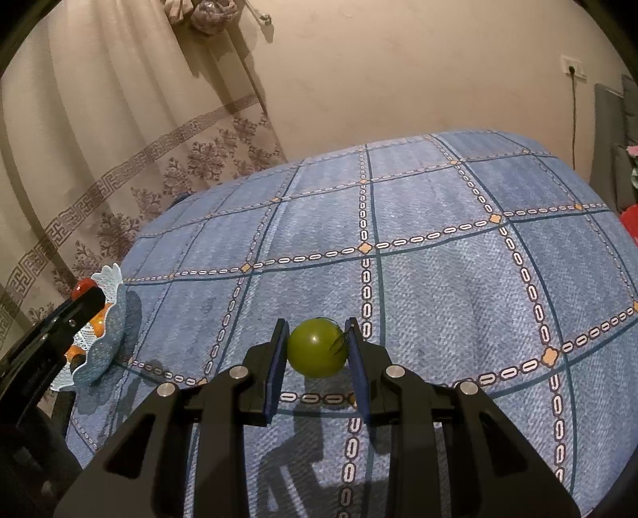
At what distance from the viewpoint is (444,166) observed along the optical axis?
0.873 feet

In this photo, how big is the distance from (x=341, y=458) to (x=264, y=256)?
0.668ft

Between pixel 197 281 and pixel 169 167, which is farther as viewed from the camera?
pixel 169 167

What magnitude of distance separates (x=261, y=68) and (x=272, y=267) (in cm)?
101.3

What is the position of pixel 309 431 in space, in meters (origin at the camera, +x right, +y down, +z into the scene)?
(-0.005, 0.102, 0.124)

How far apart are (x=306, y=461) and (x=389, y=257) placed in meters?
0.166

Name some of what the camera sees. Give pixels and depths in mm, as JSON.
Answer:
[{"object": "bedspread", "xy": [438, 279], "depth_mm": 168}]

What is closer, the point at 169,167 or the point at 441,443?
the point at 441,443

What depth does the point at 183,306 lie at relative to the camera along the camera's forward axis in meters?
0.241

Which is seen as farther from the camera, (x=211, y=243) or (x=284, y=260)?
(x=211, y=243)

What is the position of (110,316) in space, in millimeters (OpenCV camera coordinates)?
(-224, 58, 190)

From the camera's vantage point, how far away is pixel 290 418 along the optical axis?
133 millimetres

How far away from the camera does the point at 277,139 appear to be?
1012 millimetres

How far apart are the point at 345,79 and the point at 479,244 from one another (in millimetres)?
932

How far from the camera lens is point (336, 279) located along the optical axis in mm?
204

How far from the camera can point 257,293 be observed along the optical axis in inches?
8.74

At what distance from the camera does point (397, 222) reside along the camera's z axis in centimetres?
22.5

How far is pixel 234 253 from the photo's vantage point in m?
0.280
